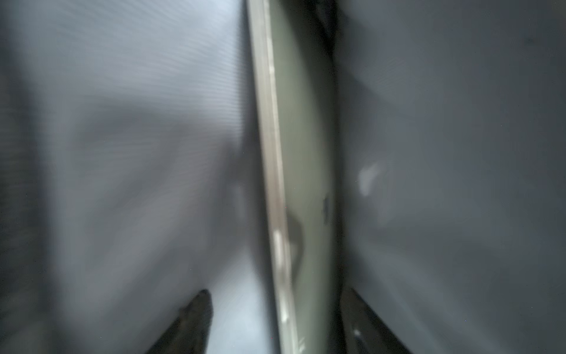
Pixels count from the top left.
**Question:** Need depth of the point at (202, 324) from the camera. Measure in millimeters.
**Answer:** about 80 millimetres

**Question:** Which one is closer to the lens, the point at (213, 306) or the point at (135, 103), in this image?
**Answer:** the point at (135, 103)

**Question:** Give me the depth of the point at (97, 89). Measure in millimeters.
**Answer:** about 63 millimetres

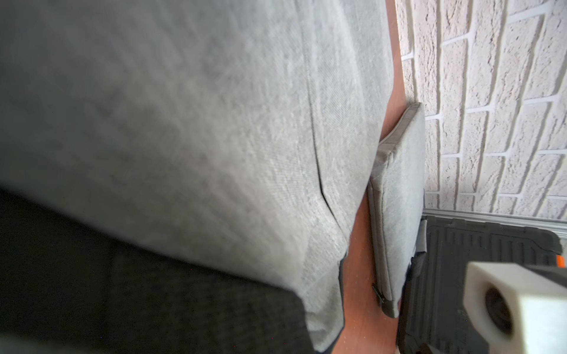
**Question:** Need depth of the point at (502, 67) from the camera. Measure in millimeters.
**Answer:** about 378 millimetres

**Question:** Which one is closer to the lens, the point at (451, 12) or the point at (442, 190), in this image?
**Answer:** the point at (451, 12)

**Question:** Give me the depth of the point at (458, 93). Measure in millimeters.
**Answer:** about 438 millimetres

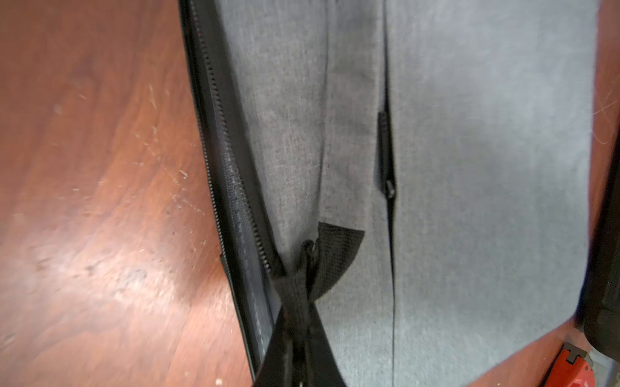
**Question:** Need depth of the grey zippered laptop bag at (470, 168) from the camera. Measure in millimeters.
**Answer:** about 137 millimetres

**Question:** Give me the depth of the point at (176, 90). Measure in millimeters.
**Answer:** about 107 millimetres

